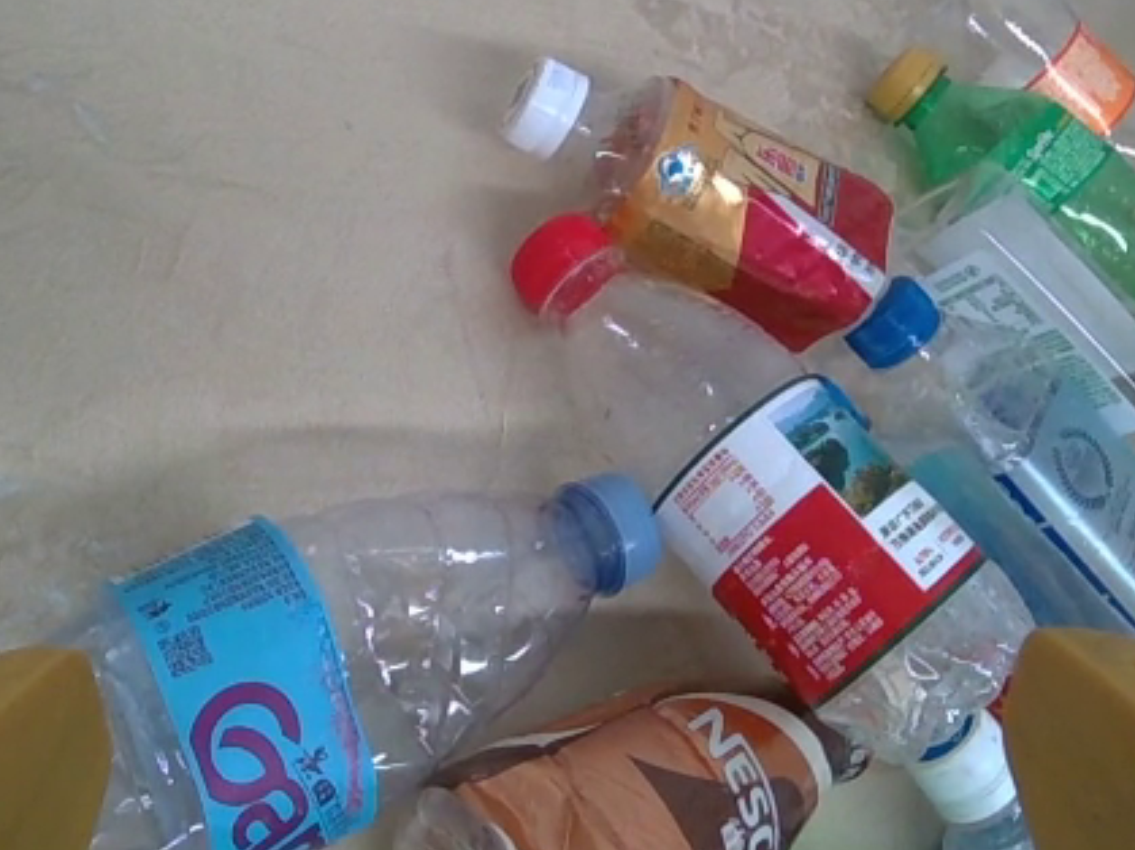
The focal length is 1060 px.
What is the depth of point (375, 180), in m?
0.33
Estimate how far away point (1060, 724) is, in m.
0.08
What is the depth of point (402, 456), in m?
0.30
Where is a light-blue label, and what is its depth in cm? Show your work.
Location: (231, 621)
Edge pixels: (175, 727), (344, 668)
Apparent span = √((344 - 175)² + (727 - 668)²) = 179 px
True span ≈ 3.5 cm
Distance from the camera = focal length · true span / apparent span = 1060 · 3.5 / 179 = 20.7 cm
